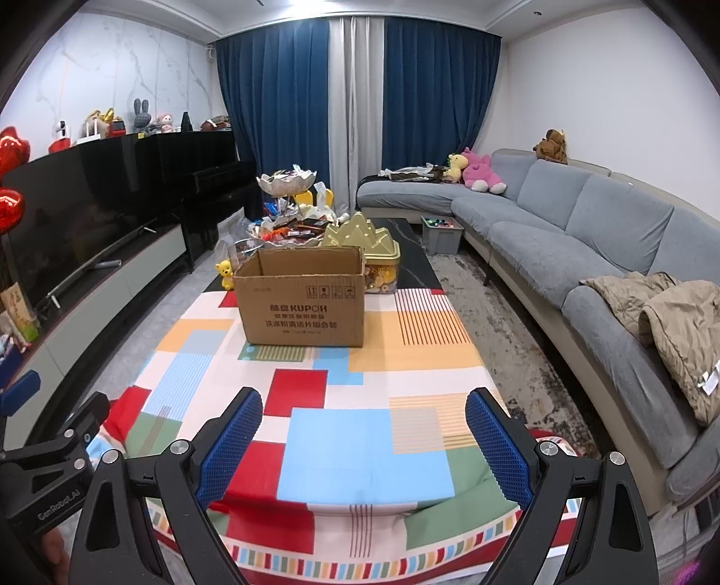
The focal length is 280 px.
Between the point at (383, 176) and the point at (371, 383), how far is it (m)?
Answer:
Around 2.282 metres.
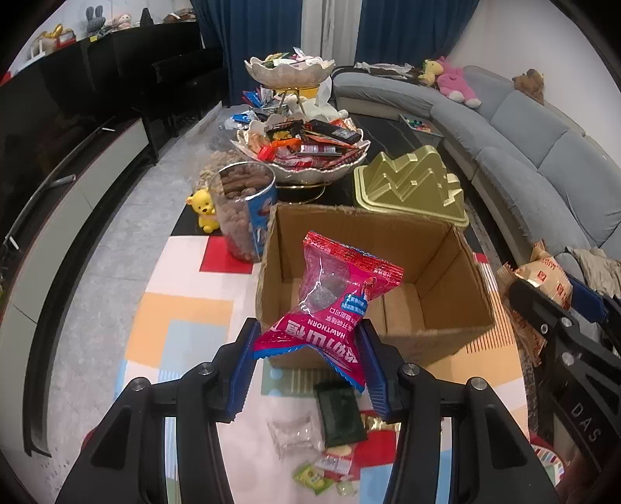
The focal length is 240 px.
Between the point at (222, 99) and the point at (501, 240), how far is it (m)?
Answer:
Around 2.713 metres.
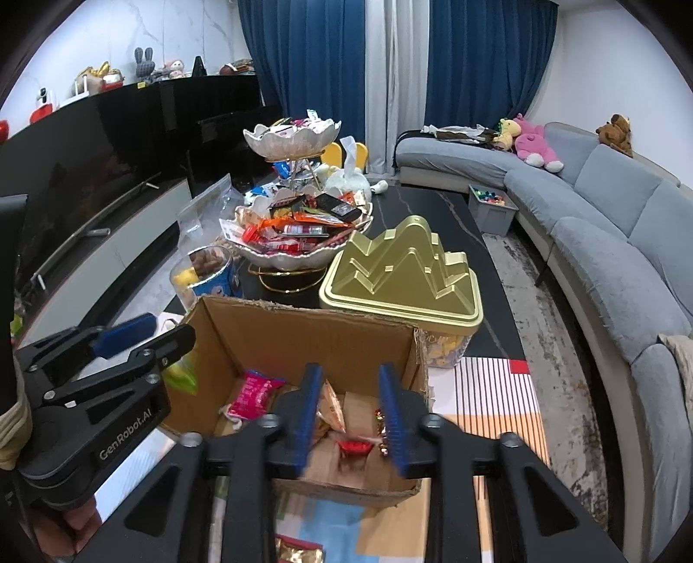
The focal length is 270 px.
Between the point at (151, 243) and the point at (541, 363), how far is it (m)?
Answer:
Around 1.936 metres.
